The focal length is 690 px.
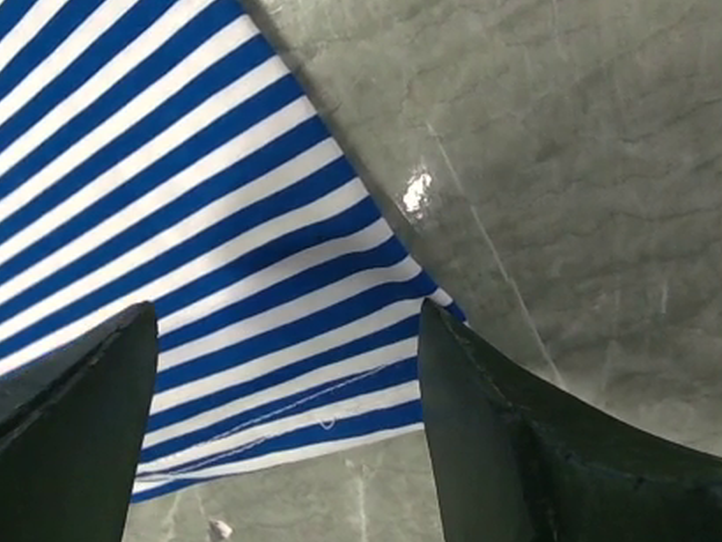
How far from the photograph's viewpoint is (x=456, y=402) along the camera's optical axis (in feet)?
0.36

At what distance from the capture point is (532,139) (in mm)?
128

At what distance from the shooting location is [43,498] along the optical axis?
0.283 ft

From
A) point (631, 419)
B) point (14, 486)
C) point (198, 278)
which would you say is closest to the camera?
point (14, 486)

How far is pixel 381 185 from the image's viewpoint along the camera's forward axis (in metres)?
0.14

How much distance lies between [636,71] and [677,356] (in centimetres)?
5.6

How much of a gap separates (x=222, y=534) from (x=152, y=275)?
8.9cm

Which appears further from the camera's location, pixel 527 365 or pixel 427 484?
pixel 427 484

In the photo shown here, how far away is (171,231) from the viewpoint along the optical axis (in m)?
0.16

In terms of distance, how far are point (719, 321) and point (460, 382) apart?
5.7 cm

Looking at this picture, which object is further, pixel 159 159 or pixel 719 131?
pixel 159 159

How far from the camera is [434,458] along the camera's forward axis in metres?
0.13

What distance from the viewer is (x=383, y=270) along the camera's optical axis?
0.15m

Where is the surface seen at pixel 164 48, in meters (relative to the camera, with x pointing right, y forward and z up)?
(-0.042, 0.142, 0.047)

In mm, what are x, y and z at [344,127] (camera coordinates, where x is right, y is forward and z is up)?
(-4, 139, 29)

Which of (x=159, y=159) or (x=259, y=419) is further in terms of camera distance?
(x=259, y=419)

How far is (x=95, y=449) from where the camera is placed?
10.6cm

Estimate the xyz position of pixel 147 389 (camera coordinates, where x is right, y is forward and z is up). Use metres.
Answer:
(-0.044, 0.139, -0.024)

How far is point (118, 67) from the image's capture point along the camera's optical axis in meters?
0.15

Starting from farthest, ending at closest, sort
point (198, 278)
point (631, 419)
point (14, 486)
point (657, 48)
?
point (198, 278) > point (631, 419) > point (657, 48) > point (14, 486)

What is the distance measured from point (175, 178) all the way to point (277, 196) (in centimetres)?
2.6

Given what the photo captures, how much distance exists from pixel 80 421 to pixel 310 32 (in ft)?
0.27

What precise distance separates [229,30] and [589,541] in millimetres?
113
